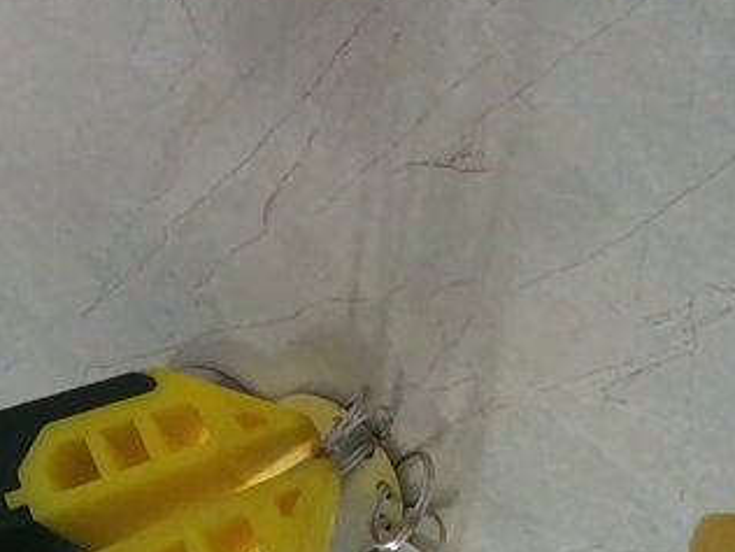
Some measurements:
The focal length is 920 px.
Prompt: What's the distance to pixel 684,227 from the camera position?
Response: around 7 inches

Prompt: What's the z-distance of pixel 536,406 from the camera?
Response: around 8 inches

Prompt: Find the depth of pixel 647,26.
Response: around 6 inches

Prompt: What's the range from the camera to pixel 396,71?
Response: around 7 inches

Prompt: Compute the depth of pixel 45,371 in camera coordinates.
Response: around 11 inches

